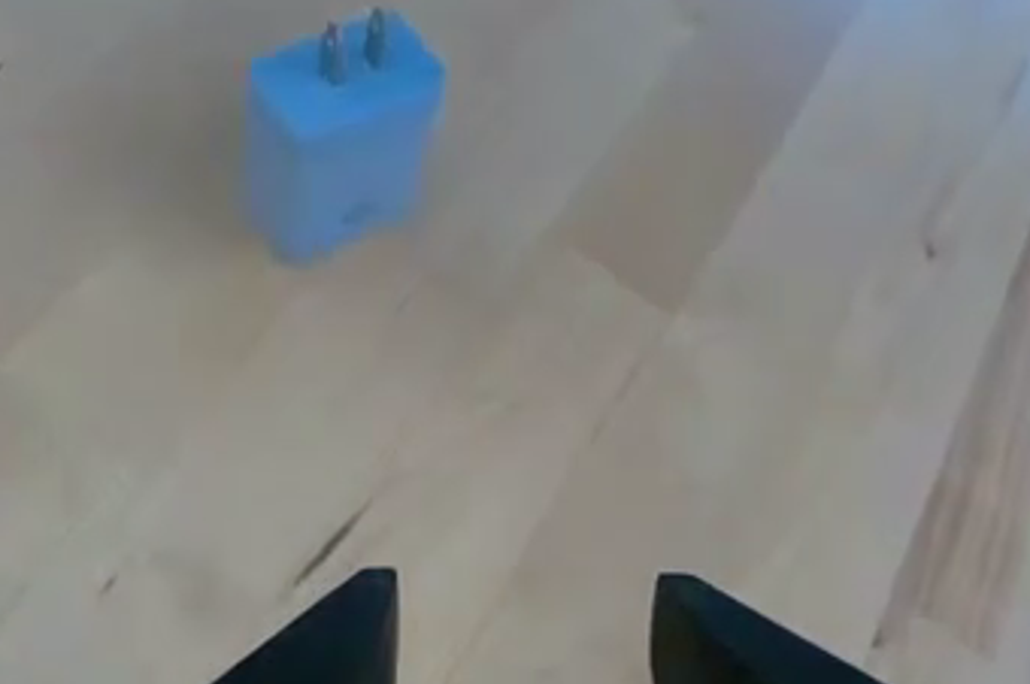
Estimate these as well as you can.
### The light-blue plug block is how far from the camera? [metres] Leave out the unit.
0.240

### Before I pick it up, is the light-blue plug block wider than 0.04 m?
Yep.

